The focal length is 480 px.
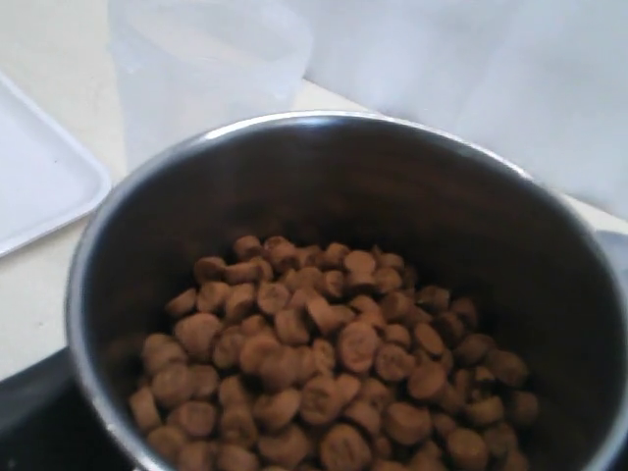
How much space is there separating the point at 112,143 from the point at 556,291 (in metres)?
0.378

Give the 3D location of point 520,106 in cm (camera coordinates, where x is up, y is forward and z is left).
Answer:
(10.5, 46.8, -19.9)

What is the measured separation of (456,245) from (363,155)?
0.033 metres

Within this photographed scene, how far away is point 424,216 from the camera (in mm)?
123

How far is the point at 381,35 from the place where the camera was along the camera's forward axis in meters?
0.475

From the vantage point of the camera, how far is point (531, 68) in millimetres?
442

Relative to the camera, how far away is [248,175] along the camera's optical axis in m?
0.109

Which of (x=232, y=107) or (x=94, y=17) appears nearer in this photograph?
(x=232, y=107)

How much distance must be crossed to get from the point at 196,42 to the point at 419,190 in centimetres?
14.8

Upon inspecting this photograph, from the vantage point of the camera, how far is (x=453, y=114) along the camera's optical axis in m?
0.499

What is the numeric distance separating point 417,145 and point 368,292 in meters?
0.037

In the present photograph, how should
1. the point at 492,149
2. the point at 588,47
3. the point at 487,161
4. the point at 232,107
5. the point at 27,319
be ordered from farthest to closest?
1. the point at 492,149
2. the point at 588,47
3. the point at 27,319
4. the point at 232,107
5. the point at 487,161

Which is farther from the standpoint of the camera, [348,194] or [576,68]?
[576,68]

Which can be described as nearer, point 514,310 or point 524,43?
point 514,310

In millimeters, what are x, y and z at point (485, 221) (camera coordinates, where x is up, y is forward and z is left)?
(-1, 113, -40)

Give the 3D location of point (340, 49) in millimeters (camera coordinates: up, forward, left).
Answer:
(171, 500, -29)

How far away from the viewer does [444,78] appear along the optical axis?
0.477 metres

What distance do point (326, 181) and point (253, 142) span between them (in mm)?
23

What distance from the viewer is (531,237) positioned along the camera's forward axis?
0.105 metres

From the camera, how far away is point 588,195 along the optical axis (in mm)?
501

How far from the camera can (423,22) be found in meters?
0.452

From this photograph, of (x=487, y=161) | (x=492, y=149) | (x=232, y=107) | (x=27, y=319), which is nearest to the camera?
(x=487, y=161)

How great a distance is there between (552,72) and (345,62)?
196 mm
